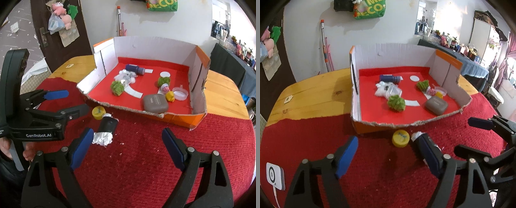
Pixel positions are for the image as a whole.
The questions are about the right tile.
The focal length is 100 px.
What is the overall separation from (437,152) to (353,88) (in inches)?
7.06

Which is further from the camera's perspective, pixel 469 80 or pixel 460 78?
pixel 469 80

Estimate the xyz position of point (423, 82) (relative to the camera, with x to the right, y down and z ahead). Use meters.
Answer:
(0.097, -0.079, 0.253)

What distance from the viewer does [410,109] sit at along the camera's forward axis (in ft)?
0.69

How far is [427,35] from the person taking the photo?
0.95m

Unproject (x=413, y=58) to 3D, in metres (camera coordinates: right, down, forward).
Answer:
(0.082, -0.174, 0.286)

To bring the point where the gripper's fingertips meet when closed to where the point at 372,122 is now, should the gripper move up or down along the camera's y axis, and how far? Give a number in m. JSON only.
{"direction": "up", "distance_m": 0.019}

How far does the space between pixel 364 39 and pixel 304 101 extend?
105.5 cm

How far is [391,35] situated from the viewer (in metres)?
0.94

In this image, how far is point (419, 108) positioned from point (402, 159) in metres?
0.12

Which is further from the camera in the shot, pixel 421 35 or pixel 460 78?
pixel 421 35

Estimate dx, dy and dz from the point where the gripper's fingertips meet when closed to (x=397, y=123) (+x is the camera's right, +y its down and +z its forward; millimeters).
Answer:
(17, -11, 51)

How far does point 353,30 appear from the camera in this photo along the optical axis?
776 millimetres

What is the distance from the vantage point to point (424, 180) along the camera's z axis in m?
0.12

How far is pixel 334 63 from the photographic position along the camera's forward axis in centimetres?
99.9

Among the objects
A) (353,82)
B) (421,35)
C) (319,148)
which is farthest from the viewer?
(421,35)

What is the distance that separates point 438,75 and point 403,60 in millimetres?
132

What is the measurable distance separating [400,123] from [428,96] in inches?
4.98

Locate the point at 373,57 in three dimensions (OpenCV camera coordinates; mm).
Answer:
(-43, -157, 257)

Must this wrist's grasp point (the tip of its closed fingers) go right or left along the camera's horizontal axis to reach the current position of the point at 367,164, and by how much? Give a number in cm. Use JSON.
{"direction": "left", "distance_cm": 3.3}

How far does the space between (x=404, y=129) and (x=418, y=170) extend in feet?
0.27

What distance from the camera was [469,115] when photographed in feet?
0.69

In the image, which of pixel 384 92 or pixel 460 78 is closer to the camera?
pixel 384 92

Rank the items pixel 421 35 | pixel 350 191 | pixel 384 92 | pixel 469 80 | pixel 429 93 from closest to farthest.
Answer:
pixel 350 191 → pixel 384 92 → pixel 429 93 → pixel 421 35 → pixel 469 80

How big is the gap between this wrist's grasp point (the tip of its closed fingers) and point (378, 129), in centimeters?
2.7

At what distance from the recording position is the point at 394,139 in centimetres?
15.5

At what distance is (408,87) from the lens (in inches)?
10.60
